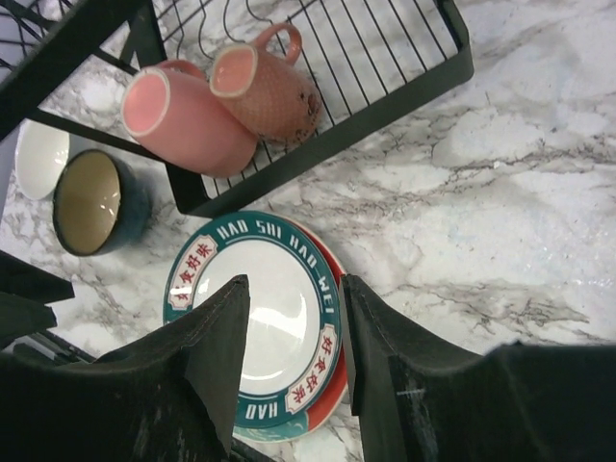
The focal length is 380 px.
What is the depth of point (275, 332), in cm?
35.7
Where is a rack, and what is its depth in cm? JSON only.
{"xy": [379, 58], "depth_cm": 35.2}
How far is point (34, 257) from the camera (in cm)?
57.9
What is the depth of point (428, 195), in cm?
32.2
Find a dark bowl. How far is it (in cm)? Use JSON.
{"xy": [101, 204], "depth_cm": 47.3}
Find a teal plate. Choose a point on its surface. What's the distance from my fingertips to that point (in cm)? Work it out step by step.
Where the fingertips would meet: pixel (296, 283), depth ≈ 14.9 cm
Teal plate: pixel (294, 339), depth ≈ 34.8 cm
Forward = object depth - fingertip depth = 34.8 - 14.9 = 19.9 cm
Right of the fingertips ≈ -1.0 cm
Down from the fingertips ≈ 7.8 cm
Distance = √(forward² + right² + down²) = √(19.9² + (-1.0)² + 7.8²) = 21.4 cm
